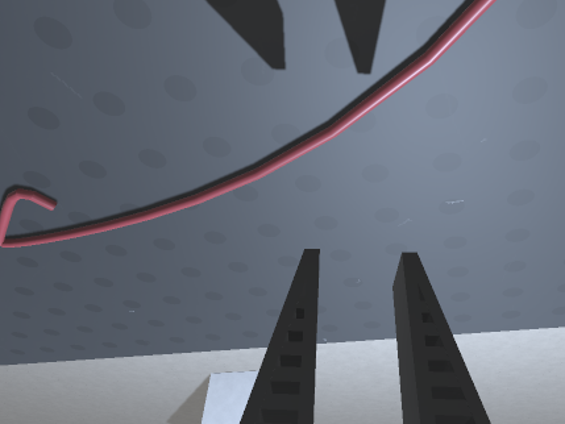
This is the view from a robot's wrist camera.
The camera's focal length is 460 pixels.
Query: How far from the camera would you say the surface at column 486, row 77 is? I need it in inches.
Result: 5.2
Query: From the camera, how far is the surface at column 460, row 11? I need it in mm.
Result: 118
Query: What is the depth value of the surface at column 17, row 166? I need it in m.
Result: 0.190
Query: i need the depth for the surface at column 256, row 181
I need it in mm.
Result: 183
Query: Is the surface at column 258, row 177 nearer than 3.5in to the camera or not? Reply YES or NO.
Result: NO.
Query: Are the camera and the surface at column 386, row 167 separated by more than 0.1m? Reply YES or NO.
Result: YES.
